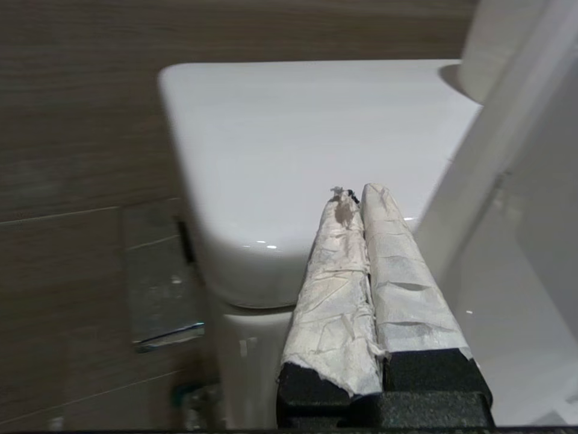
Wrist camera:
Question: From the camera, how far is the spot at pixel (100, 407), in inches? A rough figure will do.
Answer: roughly 23 in

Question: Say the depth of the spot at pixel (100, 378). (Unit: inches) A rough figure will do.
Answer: roughly 22 in

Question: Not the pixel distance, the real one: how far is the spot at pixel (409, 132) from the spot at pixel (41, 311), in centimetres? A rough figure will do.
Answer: roughly 44 cm

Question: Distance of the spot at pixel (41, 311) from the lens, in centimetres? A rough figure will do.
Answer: roughly 45 cm

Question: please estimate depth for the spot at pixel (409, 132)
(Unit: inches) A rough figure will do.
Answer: roughly 7 in

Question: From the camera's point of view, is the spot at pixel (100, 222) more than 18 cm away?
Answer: yes

